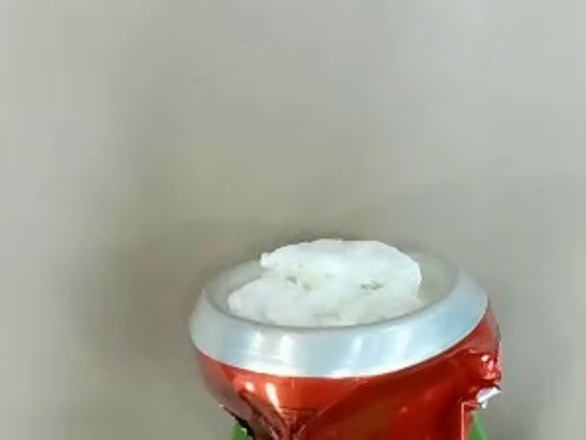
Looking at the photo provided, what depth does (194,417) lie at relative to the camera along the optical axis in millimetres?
158

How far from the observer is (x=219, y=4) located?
13.8 centimetres

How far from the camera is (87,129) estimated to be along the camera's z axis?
0.470 ft

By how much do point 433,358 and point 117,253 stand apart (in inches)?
2.85

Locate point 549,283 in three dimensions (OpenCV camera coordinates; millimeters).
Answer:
(58, 14, 153)

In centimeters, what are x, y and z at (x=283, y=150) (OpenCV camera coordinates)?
(-0.2, -1.4, 14.5)

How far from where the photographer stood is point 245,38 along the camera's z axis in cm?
14.0

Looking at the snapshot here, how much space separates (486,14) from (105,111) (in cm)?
8.0

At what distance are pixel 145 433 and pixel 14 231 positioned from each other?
5.5 cm

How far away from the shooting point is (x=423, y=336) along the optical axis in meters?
0.11

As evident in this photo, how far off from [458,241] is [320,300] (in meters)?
0.04

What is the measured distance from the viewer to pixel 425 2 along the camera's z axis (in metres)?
0.14

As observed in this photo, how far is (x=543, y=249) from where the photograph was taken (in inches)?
5.96

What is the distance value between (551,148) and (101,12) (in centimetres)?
9.8

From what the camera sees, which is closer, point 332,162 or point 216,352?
point 216,352

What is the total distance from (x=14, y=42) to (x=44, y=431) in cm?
8.9

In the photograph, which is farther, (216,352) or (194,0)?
(194,0)

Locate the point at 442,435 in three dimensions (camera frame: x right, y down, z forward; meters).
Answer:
(0.026, 0.037, 0.118)

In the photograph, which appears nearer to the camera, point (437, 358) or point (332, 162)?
point (437, 358)

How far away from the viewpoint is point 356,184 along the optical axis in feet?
0.48

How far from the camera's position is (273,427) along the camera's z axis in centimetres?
11.3
